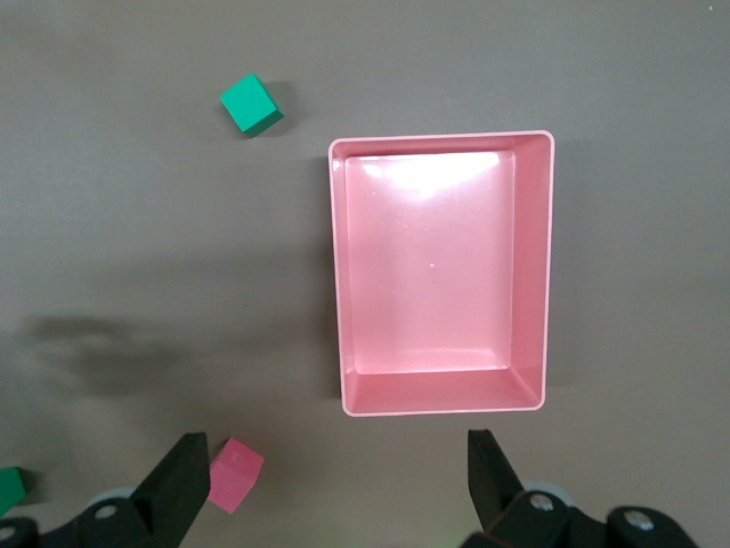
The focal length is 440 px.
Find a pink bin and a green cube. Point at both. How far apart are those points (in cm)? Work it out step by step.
Pink bin: pixel (441, 217), depth ≈ 58.0 cm
Green cube: pixel (246, 102), depth ≈ 51.0 cm
Offset in the image plane ≈ 26.8 cm
Depth offset = 58.0 - 51.0 = 7.0 cm
Distance = √(offset in the image plane² + depth offset²) = √(26.8² + 7.0²) = 27.7 cm
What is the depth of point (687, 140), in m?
0.556
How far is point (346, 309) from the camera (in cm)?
55.7
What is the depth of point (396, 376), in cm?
61.7
